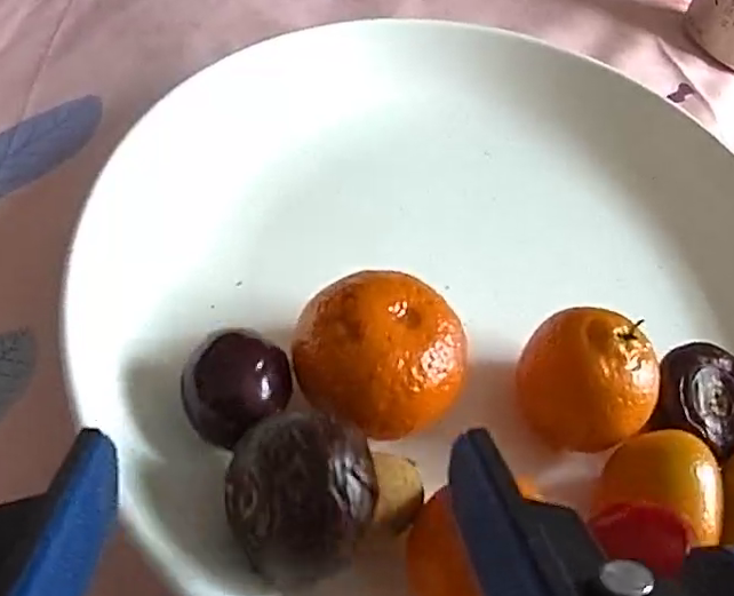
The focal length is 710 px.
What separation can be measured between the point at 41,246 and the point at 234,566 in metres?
0.127

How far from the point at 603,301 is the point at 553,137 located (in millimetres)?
76

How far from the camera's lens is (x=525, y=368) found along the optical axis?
0.626 feet

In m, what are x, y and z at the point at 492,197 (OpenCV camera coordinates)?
(0.047, -0.037, 0.258)

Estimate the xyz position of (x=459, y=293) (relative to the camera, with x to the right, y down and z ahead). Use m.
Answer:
(0.030, -0.001, 0.230)

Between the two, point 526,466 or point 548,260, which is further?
point 548,260

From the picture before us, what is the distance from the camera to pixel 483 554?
0.103 m

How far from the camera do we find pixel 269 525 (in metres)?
0.145

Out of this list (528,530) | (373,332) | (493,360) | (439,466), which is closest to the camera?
(528,530)

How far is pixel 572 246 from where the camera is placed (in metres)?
0.251

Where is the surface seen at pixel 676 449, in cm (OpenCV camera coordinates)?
(8.0, 3.9, 16.6)

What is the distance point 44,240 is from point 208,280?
0.199 feet

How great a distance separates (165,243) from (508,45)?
0.165 m

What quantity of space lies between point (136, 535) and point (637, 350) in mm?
133

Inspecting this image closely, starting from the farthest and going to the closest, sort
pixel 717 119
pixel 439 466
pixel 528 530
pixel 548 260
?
pixel 717 119 > pixel 548 260 > pixel 439 466 > pixel 528 530

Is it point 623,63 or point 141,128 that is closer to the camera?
point 141,128

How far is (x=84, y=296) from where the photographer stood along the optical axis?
17.0 cm

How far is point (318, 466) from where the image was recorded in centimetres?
14.6

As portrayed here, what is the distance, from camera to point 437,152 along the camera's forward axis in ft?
0.869

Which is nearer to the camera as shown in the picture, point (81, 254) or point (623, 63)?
point (81, 254)

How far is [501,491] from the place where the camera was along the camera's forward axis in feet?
0.336

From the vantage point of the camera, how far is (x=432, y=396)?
0.174 metres

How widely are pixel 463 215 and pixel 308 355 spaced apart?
102 millimetres
